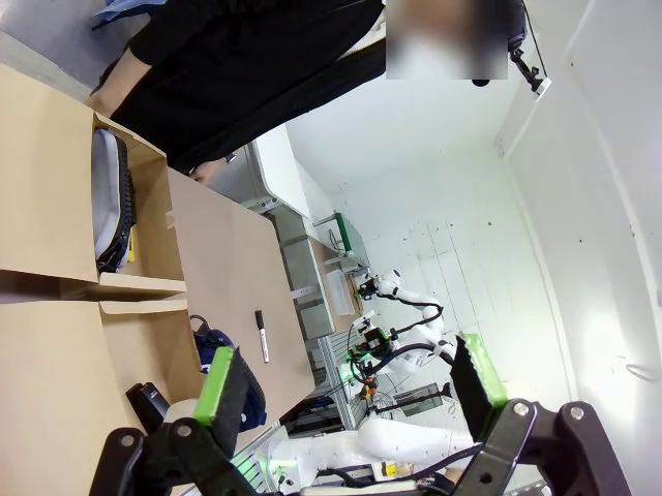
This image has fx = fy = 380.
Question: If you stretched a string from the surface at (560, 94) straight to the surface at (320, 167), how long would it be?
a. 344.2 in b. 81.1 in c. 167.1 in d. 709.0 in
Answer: b

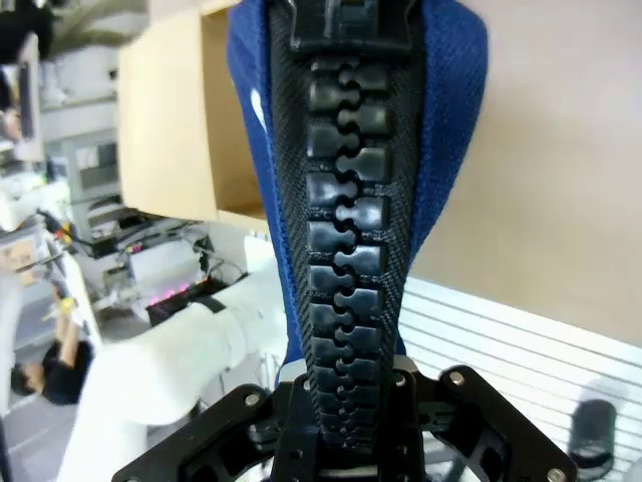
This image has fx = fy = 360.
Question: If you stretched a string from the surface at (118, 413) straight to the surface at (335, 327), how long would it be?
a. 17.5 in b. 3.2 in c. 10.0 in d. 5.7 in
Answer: a

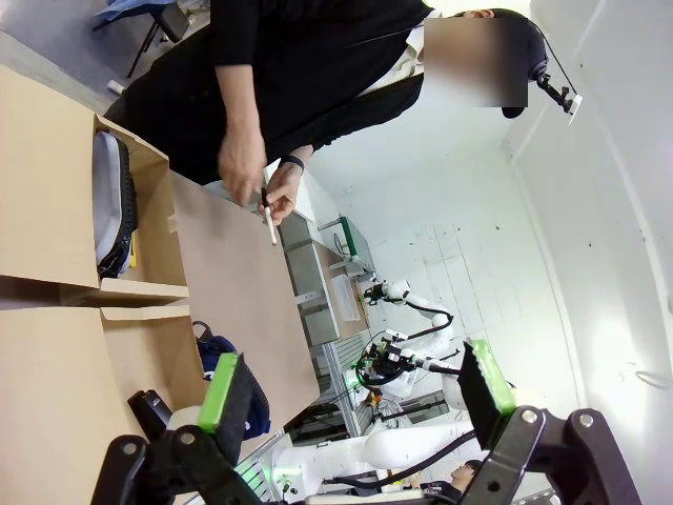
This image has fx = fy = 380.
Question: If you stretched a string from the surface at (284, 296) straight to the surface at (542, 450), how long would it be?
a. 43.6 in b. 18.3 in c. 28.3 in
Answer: a

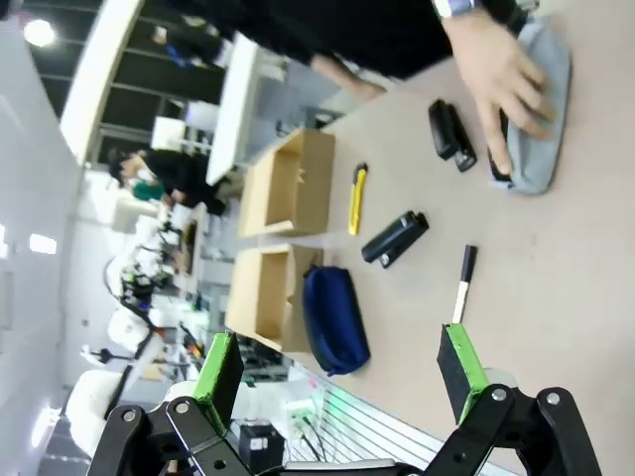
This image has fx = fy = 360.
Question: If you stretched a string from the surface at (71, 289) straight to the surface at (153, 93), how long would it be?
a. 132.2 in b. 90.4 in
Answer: a

